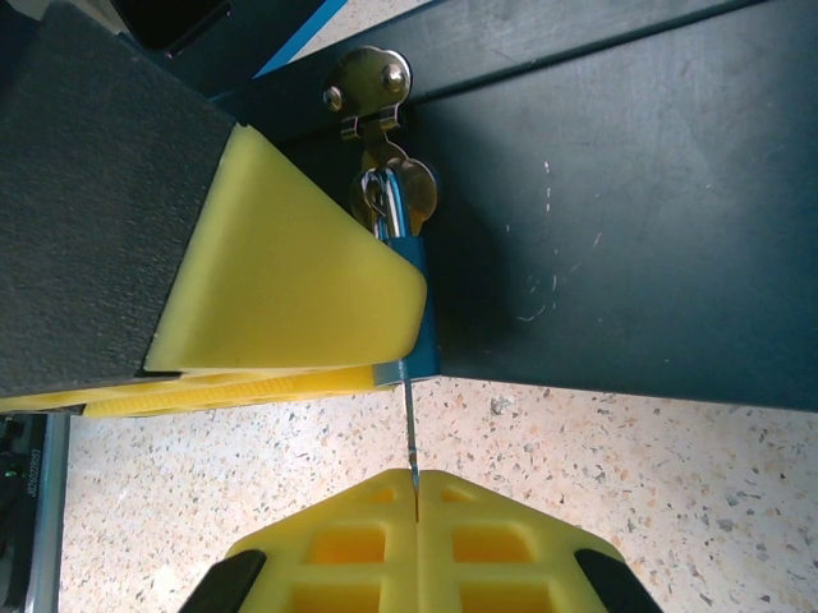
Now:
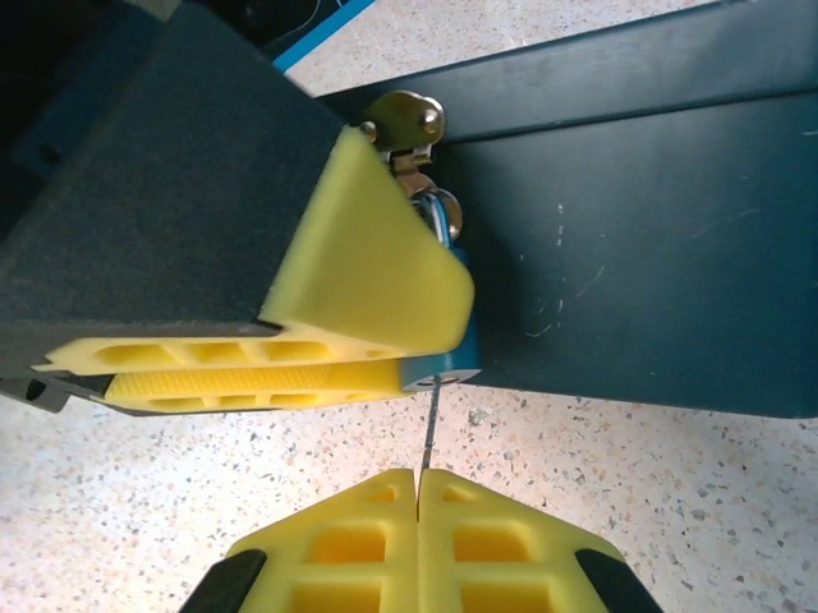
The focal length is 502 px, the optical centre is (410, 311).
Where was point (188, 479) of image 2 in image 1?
[237, 454]
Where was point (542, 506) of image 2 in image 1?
[559, 503]
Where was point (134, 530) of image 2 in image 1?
[194, 499]
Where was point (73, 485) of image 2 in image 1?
[146, 454]
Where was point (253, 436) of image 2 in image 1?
[292, 415]
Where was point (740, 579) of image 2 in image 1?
[766, 599]
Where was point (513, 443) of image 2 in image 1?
[533, 435]
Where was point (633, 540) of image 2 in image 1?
[651, 547]
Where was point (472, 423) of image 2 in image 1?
[494, 411]
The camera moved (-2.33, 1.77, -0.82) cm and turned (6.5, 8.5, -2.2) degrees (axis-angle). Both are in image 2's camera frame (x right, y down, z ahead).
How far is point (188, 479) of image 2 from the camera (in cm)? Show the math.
Same point in image 1: (237, 454)
Lens distortion: small
Corrected for the turn = (237, 454) rotated by (-6.5, -8.5, 2.2) degrees = (132, 521)
Shift in x = 132 - 188 = -56 px
Pixels from centre = 132 - 410 = -278 px
Depth = (focal length * move right - pixels from centre * move ahead) / shift = (502 * (-2.33) - (-278) * (-0.82)) / (-56) = (-1169.66 - 227.96) / (-56) = -1397.62 / (-56) = 25.0 cm
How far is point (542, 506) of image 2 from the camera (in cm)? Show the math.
Same point in image 1: (559, 503)
Lens distortion: small
Corrected for the turn = (559, 503) rotated by (-6.5, -8.5, 2.2) degrees = (478, 569)
Shift in x = 478 - 542 = -64 px
Pixels from centre = 478 - 410 = 68 px
Depth = (focal length * move right - pixels from centre * move ahead) / shift = (502 * (-2.33) - 68 * (-0.82)) / (-64) = (-1169.66 - (-55.76)) / (-64) = -1113.9 / (-64) = 17.4 cm
